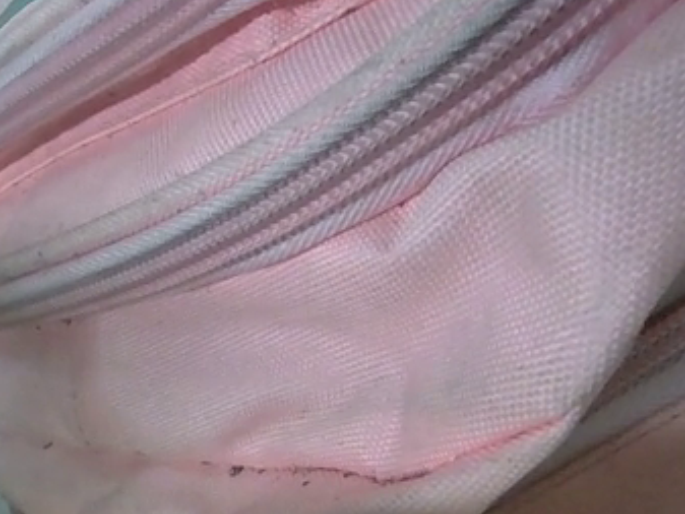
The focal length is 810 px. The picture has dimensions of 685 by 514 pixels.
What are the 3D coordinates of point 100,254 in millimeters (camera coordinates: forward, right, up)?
(119, -36, 0)

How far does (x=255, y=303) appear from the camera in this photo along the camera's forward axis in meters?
0.114

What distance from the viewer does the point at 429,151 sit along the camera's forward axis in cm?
9.2

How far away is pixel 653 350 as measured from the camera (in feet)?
0.348

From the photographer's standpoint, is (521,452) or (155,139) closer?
(521,452)

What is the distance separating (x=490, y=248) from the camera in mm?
88

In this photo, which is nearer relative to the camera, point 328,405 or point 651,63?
point 651,63

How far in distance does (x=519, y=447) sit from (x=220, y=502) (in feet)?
0.177

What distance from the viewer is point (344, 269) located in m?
0.102

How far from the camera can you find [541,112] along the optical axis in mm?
85

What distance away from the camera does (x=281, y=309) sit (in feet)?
0.364

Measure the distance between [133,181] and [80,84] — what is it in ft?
0.068

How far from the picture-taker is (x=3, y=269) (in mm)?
140

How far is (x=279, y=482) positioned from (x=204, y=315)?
28 millimetres

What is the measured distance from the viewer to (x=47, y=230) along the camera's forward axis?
134 millimetres

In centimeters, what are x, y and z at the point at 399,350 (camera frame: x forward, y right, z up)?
(10.1, 0.7, -1.2)

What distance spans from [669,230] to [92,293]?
0.291ft

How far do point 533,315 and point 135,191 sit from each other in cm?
6.1

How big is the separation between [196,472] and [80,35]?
0.070 metres

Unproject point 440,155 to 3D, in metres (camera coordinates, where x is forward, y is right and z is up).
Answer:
(0.092, 0.011, 0.011)

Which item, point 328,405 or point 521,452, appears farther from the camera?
point 328,405
